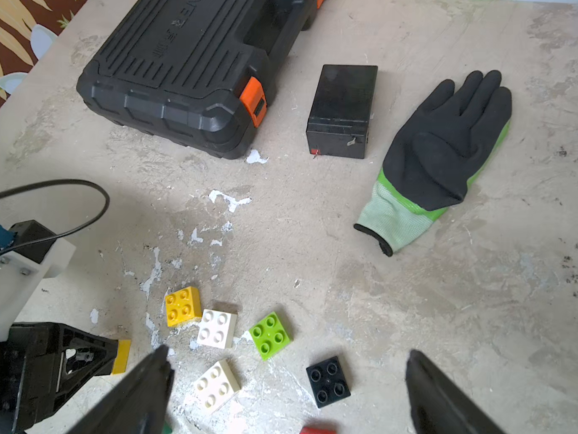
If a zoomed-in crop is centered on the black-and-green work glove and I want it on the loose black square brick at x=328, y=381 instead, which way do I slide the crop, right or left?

left

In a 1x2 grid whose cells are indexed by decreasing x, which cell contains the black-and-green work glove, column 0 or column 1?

column 0

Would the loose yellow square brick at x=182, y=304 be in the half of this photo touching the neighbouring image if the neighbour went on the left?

yes

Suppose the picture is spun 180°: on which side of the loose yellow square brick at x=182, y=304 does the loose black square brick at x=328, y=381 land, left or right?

left

